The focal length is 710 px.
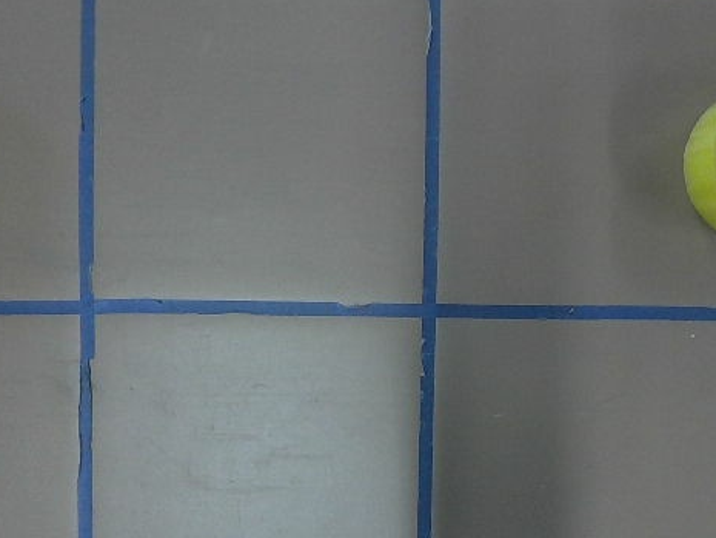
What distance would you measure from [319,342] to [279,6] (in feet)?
0.777

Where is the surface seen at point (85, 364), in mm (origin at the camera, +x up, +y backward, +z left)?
(-68, -515, 192)

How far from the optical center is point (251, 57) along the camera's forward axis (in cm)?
51.2

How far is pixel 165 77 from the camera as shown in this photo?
515mm

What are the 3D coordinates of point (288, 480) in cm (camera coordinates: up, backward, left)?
(-15.1, -50.7, 4.9)

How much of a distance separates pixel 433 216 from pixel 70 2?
0.294 m

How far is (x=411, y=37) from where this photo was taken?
0.506 metres

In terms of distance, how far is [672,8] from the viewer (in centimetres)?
49.9

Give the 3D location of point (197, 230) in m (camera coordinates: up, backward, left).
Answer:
(0.027, -0.512, 0.112)

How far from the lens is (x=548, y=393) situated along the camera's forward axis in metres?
0.498

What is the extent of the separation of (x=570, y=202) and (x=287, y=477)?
28.1 centimetres

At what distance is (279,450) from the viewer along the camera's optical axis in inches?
19.98

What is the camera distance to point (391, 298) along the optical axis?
0.505 metres

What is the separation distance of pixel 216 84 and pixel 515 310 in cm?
26.4

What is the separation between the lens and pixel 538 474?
1.634 ft

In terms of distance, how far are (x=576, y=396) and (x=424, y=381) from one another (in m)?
0.110

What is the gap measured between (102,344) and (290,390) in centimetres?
13.6

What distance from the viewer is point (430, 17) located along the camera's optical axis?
506 mm
